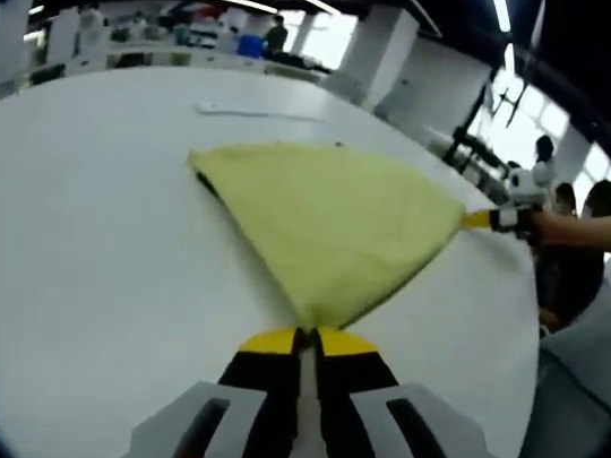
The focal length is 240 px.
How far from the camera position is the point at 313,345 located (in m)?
0.116

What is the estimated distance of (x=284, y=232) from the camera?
165mm

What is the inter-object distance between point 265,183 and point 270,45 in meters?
4.750

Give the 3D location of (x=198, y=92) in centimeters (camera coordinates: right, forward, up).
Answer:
(-23.0, 41.9, 29.4)

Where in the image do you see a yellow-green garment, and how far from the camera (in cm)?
(329, 216), 19.9 cm

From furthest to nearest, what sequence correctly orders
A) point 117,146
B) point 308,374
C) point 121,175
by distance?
point 117,146, point 121,175, point 308,374

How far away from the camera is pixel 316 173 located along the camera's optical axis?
0.257 meters

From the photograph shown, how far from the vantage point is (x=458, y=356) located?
0.457ft

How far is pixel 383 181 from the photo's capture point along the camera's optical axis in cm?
30.6

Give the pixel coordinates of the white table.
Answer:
(69, 244)

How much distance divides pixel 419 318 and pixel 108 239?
22.9 centimetres

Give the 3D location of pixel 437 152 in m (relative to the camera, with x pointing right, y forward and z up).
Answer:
(1.211, 1.891, 0.704)

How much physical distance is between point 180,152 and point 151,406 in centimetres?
23.3

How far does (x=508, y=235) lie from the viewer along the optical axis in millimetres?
426

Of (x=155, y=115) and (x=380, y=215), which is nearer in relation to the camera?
(x=380, y=215)

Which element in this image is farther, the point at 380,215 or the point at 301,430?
the point at 380,215

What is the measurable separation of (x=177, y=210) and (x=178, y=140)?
0.129 meters

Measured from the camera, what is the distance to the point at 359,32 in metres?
3.331

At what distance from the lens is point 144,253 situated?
12.5 centimetres
